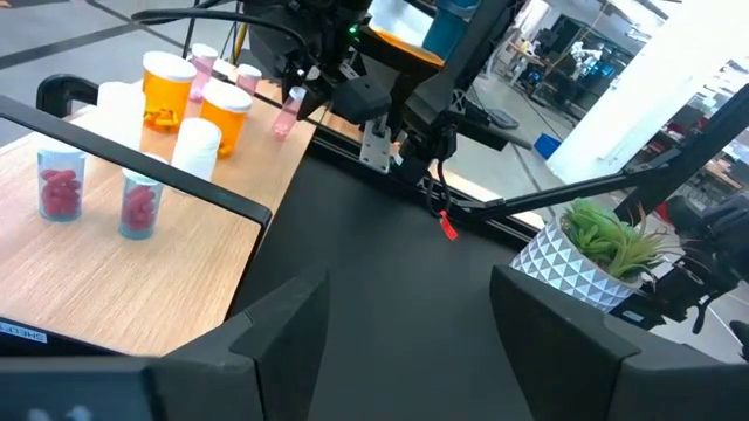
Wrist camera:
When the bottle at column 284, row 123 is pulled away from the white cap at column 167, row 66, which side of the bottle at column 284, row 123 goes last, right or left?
Left.
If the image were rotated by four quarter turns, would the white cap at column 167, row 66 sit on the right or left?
Left.
